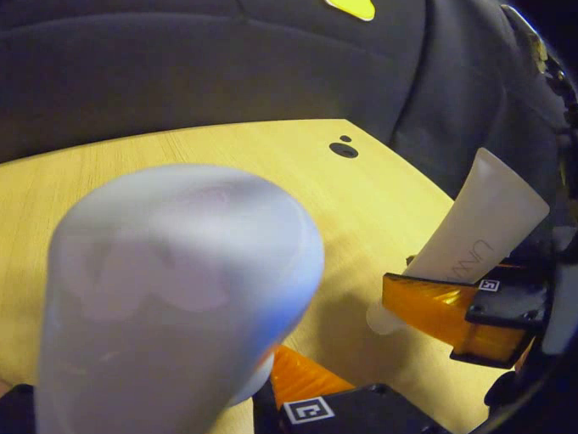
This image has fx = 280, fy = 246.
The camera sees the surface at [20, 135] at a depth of 22.6 cm.
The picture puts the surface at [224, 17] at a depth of 26.6 cm.
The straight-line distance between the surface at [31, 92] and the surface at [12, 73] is 4.6 cm.
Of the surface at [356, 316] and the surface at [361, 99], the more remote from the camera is the surface at [361, 99].
